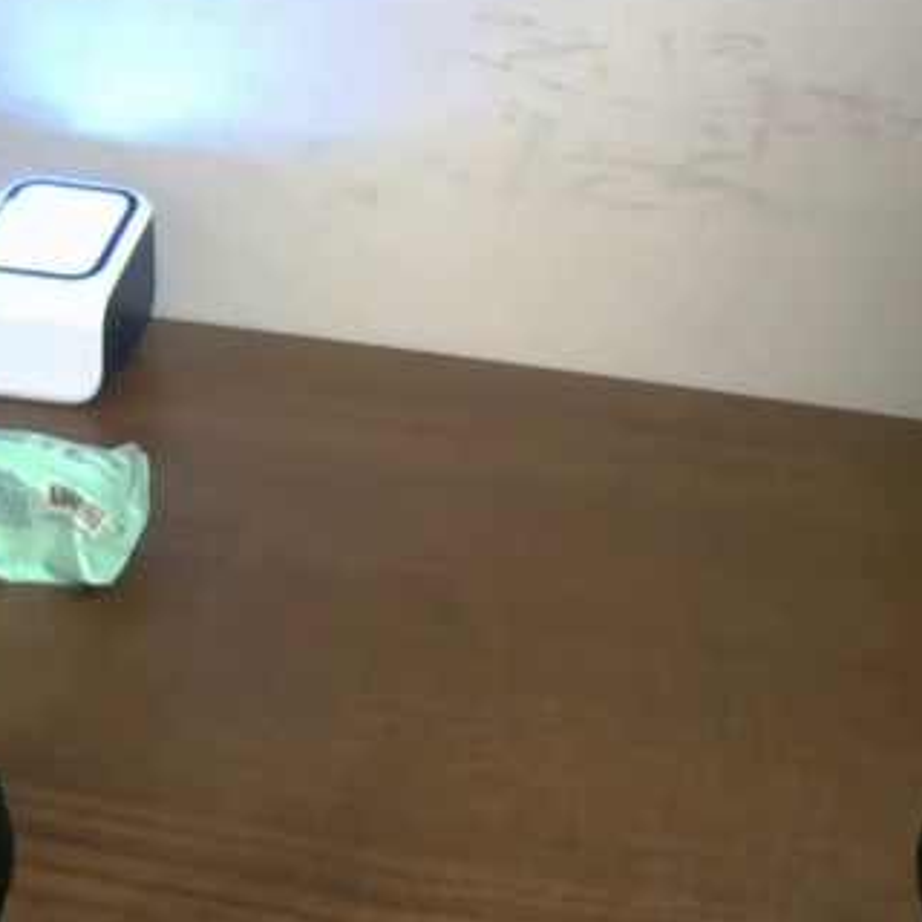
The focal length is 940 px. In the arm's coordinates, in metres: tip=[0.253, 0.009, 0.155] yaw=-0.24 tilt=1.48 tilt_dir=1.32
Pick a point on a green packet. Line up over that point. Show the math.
Green packet: at (12, 505)
Spot straight below the gripper: below the image
Offset right in the image ≈ -0.159 m
Offset up in the image ≈ 0.235 m
Image right, in the arm's axes = (cos(yaw), sin(yaw)) = (cos(-0.24), sin(-0.24)) = (0.971, -0.238)
Image up, in the arm's axes = (-sin(yaw), cos(yaw)) = (0.238, 0.971)
Move = offset right · image right + offset up · image up = -0.159 · (0.971, -0.238) + 0.235 · (0.238, 0.971) = (-0.098, 0.266) m
Goal = tip + move = (0.253, 0.009) + (-0.098, 0.266) = (0.155, 0.275) m
Distance to move = √((-0.098)² + 0.266²) = 0.283 m
Lined up before moving (within 0.02 m)? 0.283 ≥ 0.02, so no
